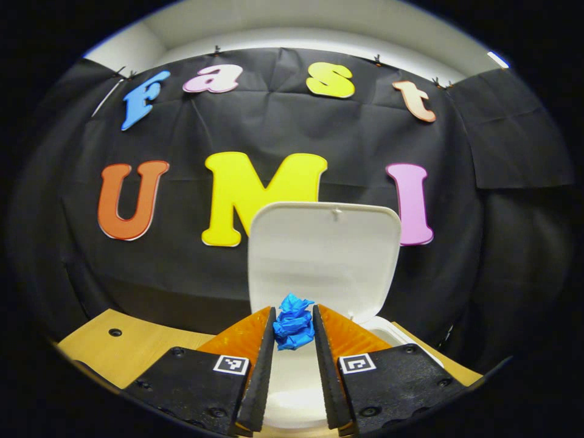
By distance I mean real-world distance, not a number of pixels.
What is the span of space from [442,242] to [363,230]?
0.50 meters

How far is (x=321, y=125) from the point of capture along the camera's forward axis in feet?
1.91

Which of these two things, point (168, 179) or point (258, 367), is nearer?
point (258, 367)

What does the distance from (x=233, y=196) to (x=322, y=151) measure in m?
0.31

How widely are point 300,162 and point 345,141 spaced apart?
0.603 feet

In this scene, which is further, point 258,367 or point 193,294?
point 193,294

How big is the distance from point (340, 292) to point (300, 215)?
0.12 meters

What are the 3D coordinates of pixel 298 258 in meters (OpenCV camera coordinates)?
(0.008, 0.050, 0.209)

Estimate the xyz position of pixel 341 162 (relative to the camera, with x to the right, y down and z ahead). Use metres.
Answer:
(0.155, -0.203, 0.577)

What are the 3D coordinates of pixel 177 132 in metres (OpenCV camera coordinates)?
(-0.368, -0.316, 0.489)

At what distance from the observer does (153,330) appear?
0.41 m

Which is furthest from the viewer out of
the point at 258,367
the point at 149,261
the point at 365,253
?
the point at 149,261

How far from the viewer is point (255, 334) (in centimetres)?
8.9

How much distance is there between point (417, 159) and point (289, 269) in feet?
1.87

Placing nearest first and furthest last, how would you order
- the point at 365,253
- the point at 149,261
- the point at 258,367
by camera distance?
the point at 258,367
the point at 365,253
the point at 149,261

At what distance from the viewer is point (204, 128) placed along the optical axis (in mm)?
504

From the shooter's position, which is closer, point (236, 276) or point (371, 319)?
point (371, 319)

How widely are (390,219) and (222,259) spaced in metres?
0.44

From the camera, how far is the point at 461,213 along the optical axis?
47.9 centimetres

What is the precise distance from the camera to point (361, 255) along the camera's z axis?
0.21 metres

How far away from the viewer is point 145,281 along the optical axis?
1.451 feet

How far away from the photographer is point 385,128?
54.4 centimetres

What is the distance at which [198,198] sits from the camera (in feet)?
1.63
